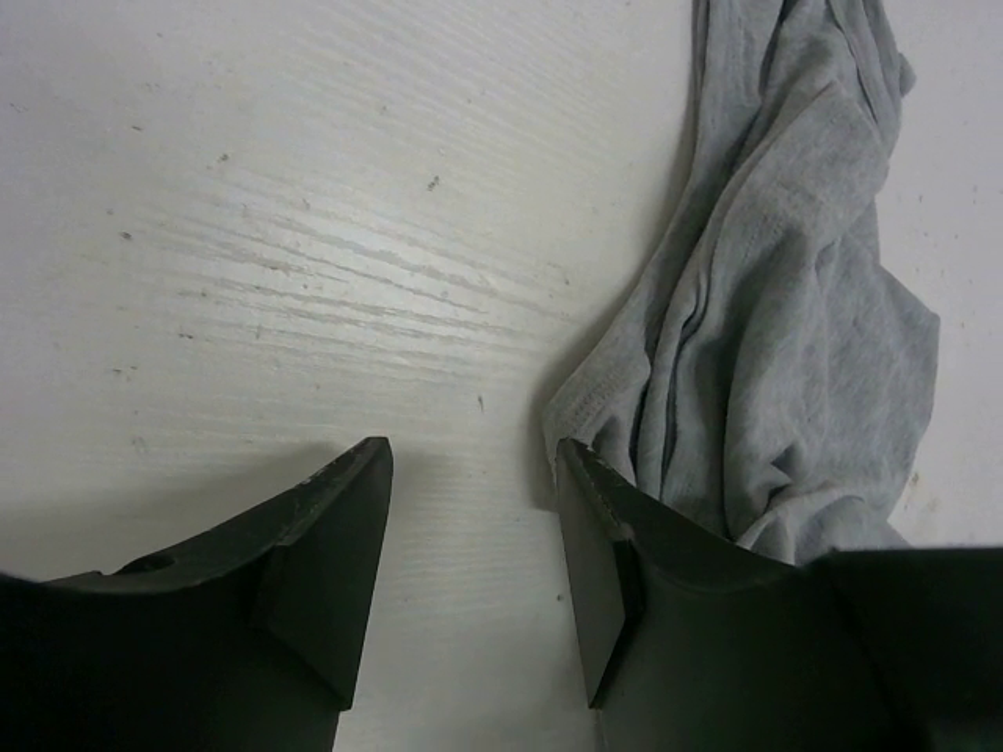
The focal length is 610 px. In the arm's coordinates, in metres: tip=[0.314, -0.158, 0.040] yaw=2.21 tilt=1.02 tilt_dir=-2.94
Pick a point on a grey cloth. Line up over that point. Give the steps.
Grey cloth: at (757, 384)
Going straight down, the gripper lands at: (411, 443)
Gap right in the picture ~ 0.120 m
Gap up in the picture ~ 0.017 m
Picture right, in the arm's axes = (cos(yaw), sin(yaw)) = (cos(2.21), sin(2.21)) = (-0.597, 0.803)
Picture up, in the arm's axes = (-sin(yaw), cos(yaw)) = (-0.803, -0.597)
Move = gap right * picture right + gap up * picture up = 0.120 * (-0.597, 0.803) + 0.017 * (-0.803, -0.597) = (-0.085, 0.086) m
Target = tip + move = (0.314, -0.158) + (-0.085, 0.086) = (0.229, -0.072) m
Distance to move = sqrt((-0.085)**2 + 0.086**2) = 0.121 m
Lined up already (within 0.02 m)? 0.121 >= 0.02, so no
